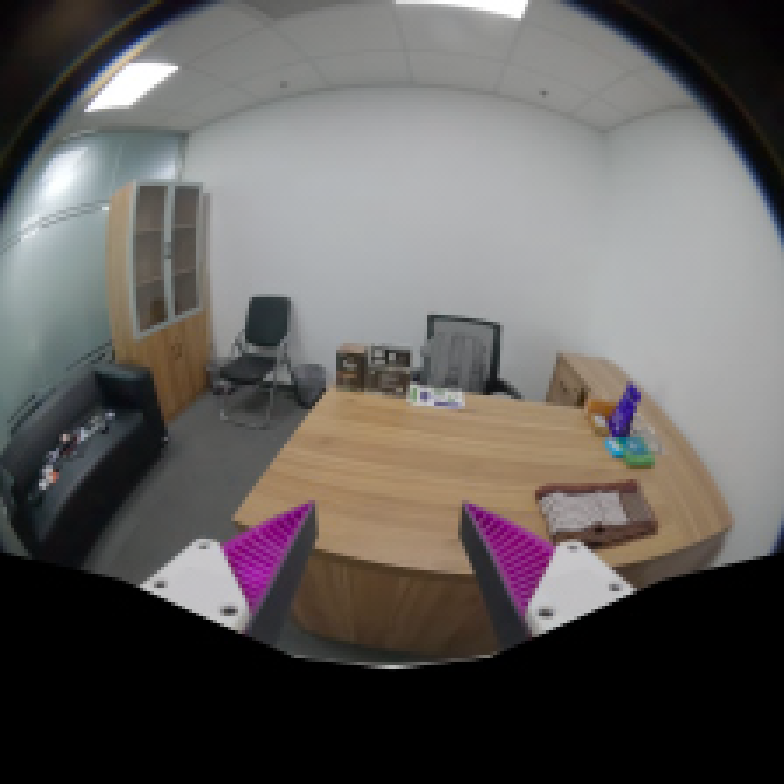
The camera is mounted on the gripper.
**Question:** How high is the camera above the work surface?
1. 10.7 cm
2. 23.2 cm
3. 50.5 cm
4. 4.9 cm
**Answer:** 3.

